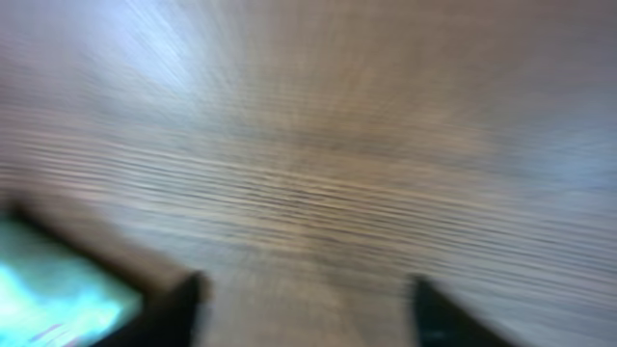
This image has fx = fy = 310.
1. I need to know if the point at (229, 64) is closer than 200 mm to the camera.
yep
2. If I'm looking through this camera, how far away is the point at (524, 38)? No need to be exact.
about 115 mm
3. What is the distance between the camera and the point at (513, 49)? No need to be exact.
about 116 mm
